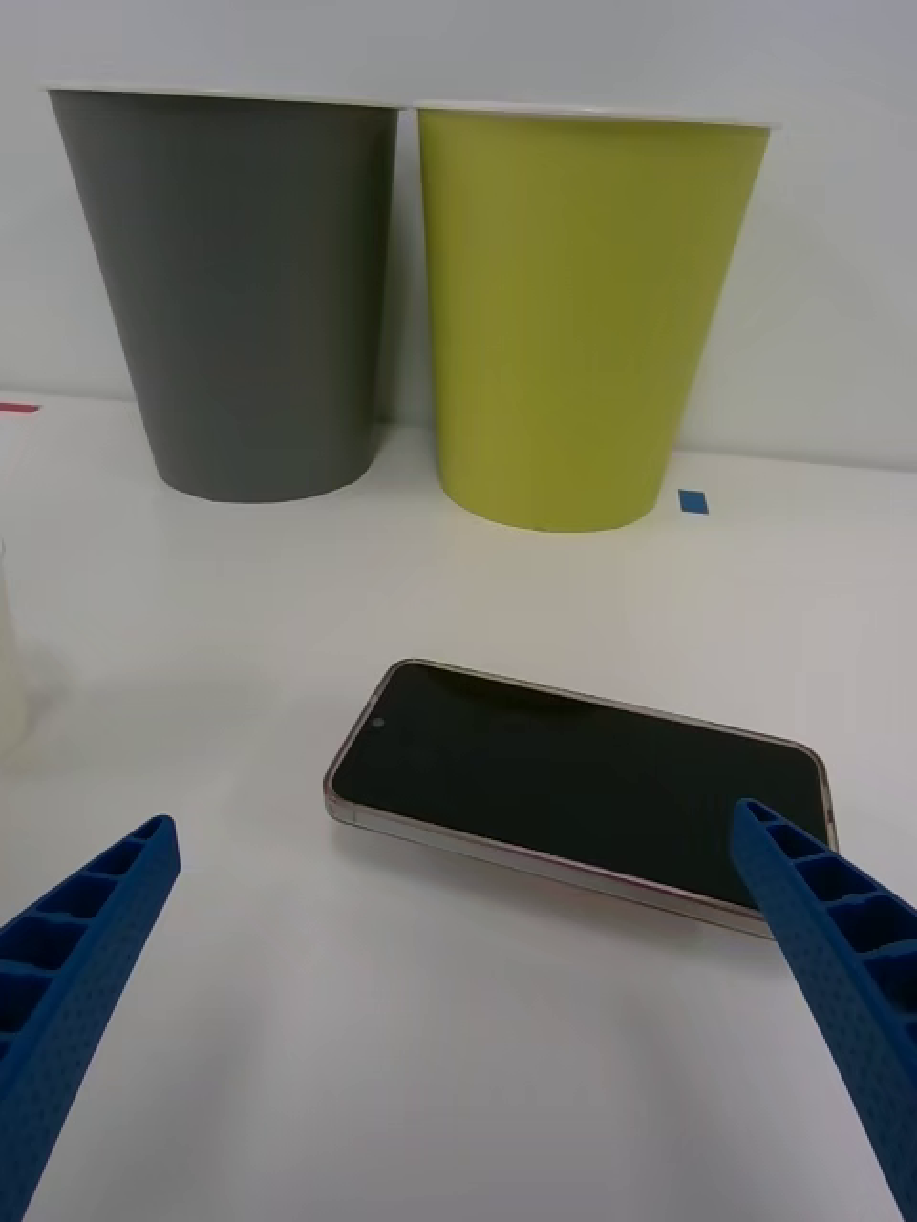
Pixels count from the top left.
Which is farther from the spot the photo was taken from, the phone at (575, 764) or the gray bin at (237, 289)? the gray bin
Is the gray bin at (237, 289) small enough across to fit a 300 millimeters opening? yes
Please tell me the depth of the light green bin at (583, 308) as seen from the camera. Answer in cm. approx. 39.9 centimeters
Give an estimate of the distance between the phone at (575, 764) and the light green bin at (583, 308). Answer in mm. approx. 259 millimeters
